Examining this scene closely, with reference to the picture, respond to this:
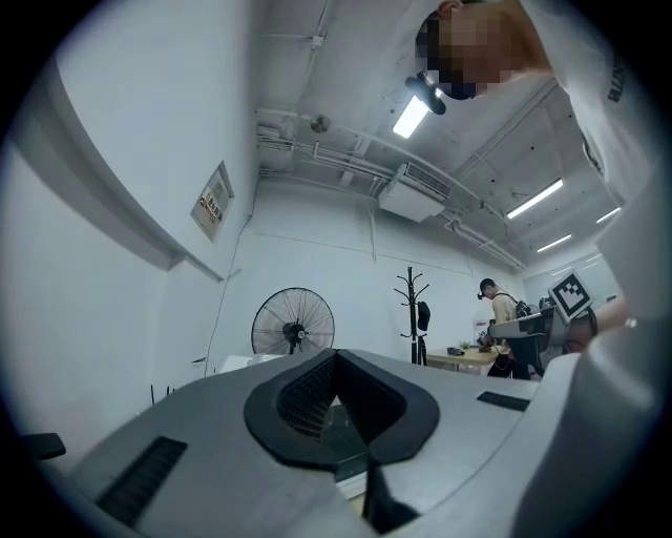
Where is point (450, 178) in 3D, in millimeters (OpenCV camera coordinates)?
(1586, -1250, 1764)

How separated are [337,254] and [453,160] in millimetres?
2338

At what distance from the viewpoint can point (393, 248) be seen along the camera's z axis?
2.359m

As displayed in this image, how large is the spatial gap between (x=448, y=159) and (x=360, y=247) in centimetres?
198.4

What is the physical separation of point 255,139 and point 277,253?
144.2cm

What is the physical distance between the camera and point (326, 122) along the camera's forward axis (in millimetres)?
1260

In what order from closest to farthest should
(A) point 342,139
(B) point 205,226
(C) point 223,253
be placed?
(B) point 205,226
(C) point 223,253
(A) point 342,139

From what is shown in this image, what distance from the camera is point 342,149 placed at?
1802 mm

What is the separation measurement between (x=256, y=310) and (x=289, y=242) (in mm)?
897

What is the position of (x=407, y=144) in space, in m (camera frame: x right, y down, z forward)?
(0.970, -1.696, 1.755)

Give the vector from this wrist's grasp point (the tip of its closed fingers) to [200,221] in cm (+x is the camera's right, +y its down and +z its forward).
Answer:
(-103.8, -40.0, 83.4)

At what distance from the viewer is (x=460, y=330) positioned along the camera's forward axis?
2.233m

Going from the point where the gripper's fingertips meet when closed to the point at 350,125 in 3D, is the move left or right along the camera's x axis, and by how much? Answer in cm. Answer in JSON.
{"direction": "right", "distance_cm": 13.9}

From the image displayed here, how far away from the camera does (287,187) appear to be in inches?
85.17

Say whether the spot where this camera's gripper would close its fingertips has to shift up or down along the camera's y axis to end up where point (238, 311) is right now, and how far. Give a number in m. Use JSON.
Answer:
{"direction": "down", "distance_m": 0.410}

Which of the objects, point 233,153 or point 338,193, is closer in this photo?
point 233,153

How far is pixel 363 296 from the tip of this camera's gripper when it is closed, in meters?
1.916

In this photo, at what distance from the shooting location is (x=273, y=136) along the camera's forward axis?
4.946 feet

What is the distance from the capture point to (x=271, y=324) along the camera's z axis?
120.0cm

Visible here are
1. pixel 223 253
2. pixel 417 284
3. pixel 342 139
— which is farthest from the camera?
pixel 417 284

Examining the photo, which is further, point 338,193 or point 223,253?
point 338,193

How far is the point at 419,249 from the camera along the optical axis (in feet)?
8.261

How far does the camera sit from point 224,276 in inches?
57.11

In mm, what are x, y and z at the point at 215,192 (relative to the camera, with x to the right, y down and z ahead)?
(-1038, -637, 1083)

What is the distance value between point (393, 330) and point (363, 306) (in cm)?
52.7

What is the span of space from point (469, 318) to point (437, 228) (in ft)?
6.183

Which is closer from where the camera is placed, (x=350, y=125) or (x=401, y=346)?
(x=350, y=125)
